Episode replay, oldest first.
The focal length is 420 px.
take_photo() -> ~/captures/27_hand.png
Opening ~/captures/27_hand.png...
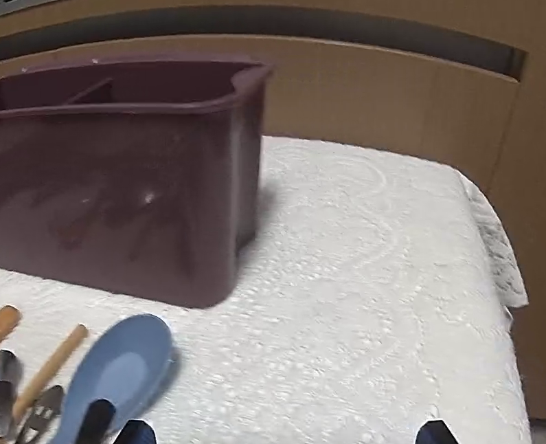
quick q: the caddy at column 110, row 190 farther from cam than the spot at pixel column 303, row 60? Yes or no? No
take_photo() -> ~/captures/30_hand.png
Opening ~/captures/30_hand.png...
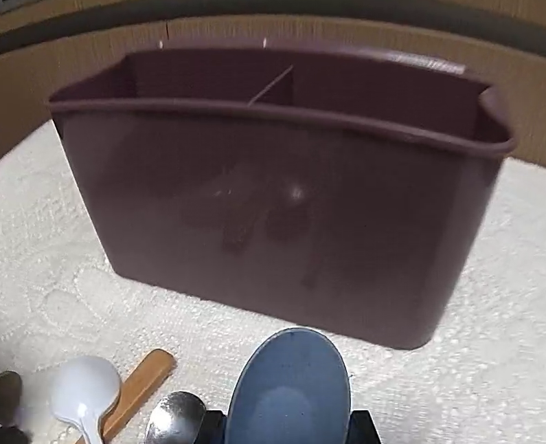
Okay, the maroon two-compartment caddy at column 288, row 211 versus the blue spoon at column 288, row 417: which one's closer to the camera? The blue spoon
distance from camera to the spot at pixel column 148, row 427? Around 15.1 centimetres
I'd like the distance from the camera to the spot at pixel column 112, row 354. Around 18.1 centimetres
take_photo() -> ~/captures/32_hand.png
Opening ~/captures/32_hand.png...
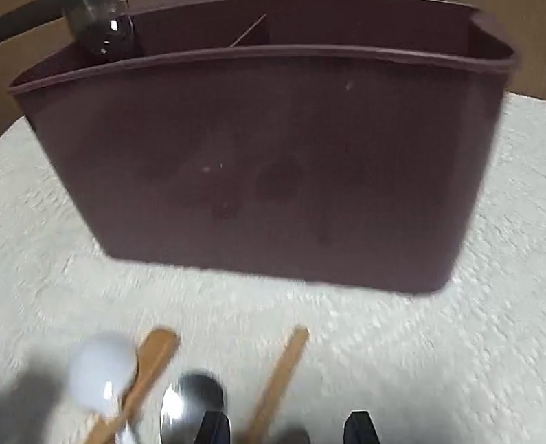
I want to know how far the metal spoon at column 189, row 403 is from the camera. Around 14.7 centimetres
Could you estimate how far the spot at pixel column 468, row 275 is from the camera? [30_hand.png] Around 21.3 centimetres
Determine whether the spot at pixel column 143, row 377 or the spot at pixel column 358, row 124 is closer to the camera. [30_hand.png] The spot at pixel column 358, row 124
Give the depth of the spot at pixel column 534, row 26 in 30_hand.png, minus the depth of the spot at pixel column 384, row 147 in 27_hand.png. -10.8 centimetres
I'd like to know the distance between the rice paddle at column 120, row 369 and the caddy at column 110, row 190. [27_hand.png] Around 7.3 centimetres
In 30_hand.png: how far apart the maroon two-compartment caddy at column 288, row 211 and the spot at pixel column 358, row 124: Around 4.4 centimetres
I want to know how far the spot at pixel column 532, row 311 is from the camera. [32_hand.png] Around 15.7 centimetres
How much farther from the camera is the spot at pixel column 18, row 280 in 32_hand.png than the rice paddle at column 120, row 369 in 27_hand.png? 5.3 centimetres
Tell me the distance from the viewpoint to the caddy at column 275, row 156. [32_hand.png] Around 14.0 centimetres
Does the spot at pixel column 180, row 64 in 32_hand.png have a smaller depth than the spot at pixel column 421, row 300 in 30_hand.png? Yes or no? Yes
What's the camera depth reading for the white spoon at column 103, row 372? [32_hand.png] Around 16.2 centimetres
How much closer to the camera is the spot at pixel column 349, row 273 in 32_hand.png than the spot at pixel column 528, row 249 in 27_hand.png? 22.4 centimetres
